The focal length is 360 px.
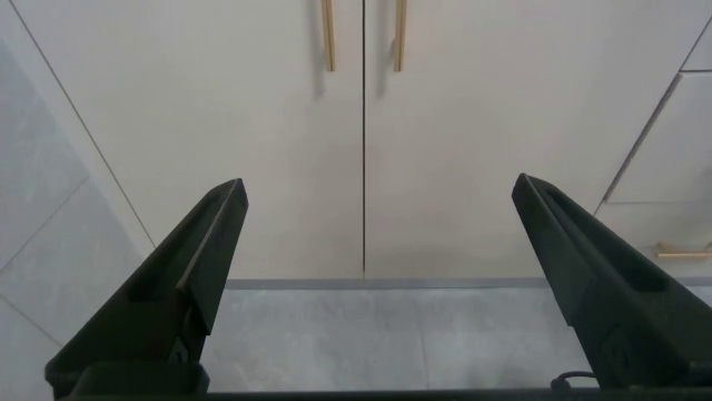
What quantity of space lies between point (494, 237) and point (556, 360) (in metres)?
0.295

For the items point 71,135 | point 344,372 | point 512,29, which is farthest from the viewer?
point 344,372

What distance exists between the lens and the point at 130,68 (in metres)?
0.431

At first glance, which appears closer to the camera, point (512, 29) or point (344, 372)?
point (512, 29)

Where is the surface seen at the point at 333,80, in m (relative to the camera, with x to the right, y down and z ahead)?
(-0.026, -0.147, 0.436)

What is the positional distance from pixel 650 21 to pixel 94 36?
61.5 cm

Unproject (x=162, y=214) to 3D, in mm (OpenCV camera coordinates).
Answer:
(-323, 19, 609)

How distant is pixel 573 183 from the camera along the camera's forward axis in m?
0.543

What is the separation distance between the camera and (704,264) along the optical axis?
695 mm

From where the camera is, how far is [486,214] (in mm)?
581

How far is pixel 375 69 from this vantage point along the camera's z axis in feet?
1.370

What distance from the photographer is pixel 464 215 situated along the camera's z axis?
58.1cm

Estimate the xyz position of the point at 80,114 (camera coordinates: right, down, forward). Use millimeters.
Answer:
(-363, -117, 477)

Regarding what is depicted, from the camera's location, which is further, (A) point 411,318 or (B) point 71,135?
(A) point 411,318

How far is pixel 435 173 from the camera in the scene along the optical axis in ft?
1.712

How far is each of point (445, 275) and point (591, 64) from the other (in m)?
0.418

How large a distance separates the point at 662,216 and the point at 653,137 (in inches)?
7.33

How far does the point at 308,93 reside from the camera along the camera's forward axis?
0.448m

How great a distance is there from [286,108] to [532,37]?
0.973 ft

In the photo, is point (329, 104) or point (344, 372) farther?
point (344, 372)

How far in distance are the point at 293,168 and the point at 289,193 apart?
0.049 m

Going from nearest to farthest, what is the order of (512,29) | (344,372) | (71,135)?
(512,29), (71,135), (344,372)

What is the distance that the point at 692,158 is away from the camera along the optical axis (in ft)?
1.701
